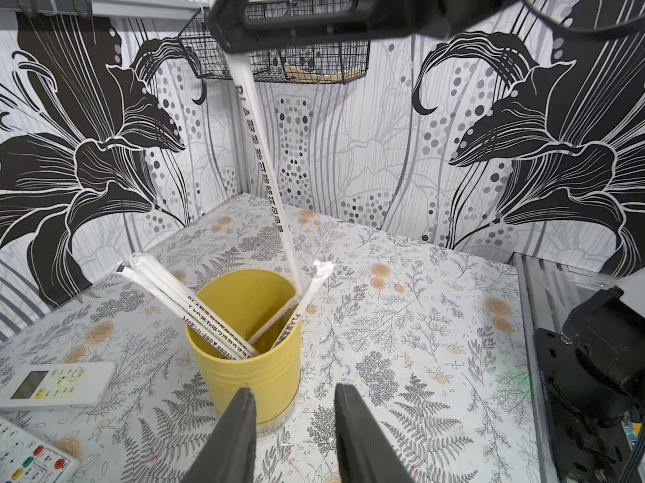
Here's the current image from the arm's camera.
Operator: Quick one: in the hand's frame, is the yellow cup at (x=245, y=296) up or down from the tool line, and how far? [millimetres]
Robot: down 117 mm
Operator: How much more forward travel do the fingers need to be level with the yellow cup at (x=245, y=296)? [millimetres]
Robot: 208 mm
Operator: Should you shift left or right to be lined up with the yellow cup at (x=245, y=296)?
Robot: left
